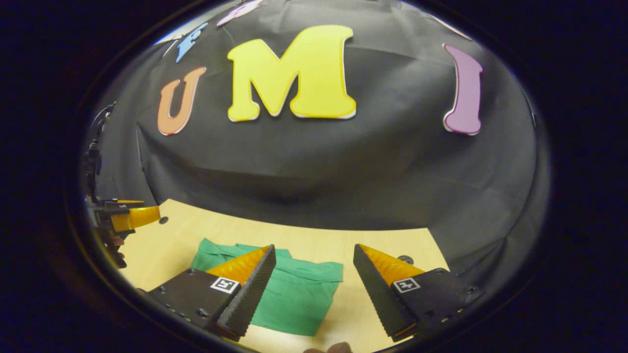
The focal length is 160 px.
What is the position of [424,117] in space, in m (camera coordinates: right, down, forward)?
(0.252, -0.166, 0.269)

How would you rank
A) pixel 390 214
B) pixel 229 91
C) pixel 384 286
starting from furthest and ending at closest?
pixel 390 214 > pixel 229 91 > pixel 384 286

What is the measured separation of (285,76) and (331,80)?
0.111 metres

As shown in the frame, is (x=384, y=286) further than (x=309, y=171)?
No

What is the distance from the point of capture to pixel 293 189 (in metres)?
0.448

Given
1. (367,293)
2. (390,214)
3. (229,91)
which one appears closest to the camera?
(367,293)

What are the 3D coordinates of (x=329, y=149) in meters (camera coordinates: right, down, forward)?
(0.037, -0.084, 0.367)

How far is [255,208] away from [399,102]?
1.844 ft

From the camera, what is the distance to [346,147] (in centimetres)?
35.6

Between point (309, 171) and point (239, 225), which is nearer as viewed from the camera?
point (309, 171)

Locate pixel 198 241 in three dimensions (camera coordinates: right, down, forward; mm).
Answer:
(-358, 212, 353)

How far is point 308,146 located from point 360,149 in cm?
12.5

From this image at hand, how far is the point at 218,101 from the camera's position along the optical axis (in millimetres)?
347

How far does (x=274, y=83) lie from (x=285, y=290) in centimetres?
54.0

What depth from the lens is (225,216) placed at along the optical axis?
492 mm

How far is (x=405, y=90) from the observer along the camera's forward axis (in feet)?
0.821

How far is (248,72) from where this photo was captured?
0.965 feet

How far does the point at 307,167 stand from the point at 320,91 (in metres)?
0.216

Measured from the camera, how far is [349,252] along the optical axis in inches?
14.86

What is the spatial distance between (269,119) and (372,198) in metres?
0.364

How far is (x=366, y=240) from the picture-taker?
417mm

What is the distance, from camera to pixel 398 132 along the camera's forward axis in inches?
12.13

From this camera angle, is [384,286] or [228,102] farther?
[228,102]
